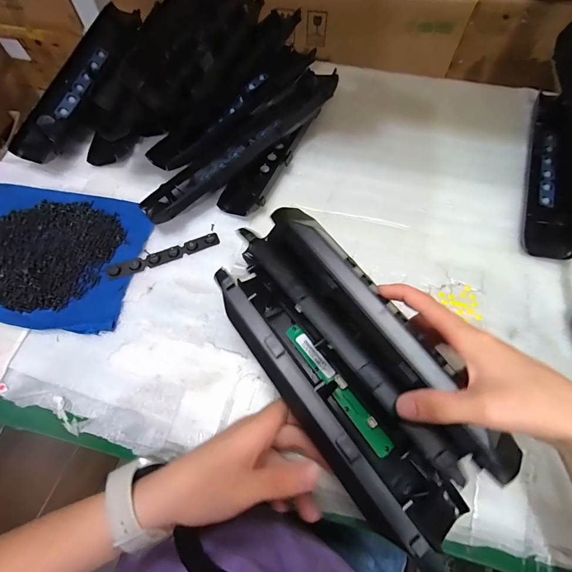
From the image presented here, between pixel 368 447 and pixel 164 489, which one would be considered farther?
pixel 368 447

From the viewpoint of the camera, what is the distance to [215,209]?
1.334 feet

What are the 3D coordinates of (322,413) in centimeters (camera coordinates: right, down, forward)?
(2.8, 9.7, 25.7)

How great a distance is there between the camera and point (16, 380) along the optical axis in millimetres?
334

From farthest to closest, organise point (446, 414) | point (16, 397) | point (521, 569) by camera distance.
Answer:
point (16, 397)
point (521, 569)
point (446, 414)

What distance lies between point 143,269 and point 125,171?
154 mm

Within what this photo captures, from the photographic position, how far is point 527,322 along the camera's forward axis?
34.6 cm

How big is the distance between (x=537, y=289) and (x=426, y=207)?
148mm

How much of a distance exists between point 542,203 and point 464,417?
1.055 feet

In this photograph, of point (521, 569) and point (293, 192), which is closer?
point (521, 569)

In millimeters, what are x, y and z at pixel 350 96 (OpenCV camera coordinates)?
(98, -288, 513)

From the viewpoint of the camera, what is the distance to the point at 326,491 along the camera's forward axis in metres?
0.292

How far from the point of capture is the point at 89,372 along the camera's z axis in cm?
33.2

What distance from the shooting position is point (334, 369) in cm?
32.1

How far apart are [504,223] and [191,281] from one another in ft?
1.188

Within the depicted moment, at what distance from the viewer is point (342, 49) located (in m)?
0.930

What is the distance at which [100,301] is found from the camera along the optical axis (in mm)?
361

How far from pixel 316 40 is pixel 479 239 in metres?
0.844

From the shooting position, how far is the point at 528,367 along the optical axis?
0.213m

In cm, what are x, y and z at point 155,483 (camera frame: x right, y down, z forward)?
(-9.1, 13.8, 23.7)

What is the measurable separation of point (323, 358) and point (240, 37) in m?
0.391

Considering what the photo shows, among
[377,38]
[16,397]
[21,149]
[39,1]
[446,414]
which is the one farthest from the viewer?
[39,1]

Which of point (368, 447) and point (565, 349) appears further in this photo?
point (565, 349)
